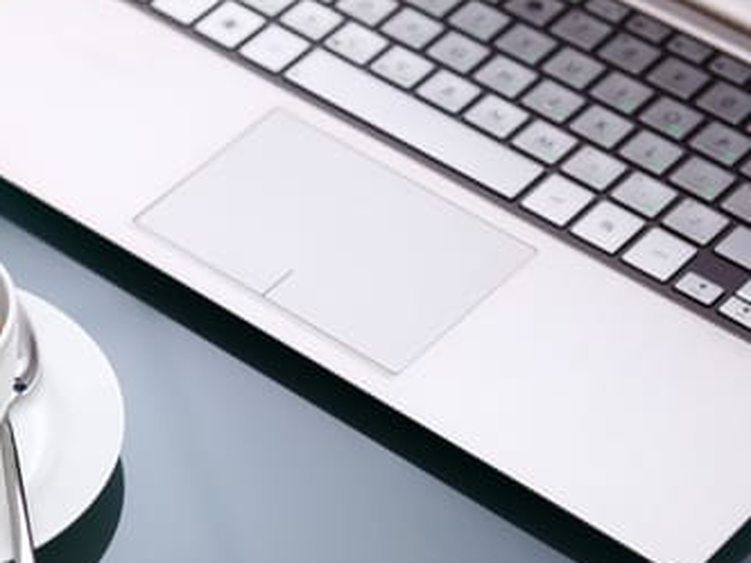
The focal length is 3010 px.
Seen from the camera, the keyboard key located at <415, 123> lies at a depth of 1032 mm.
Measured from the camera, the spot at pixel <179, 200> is 1010 mm away.
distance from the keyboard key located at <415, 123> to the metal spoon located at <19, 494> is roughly 210 mm
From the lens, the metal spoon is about 918 mm away.
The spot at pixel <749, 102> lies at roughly 1034 mm from the camera.
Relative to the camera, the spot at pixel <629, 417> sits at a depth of 957 mm.
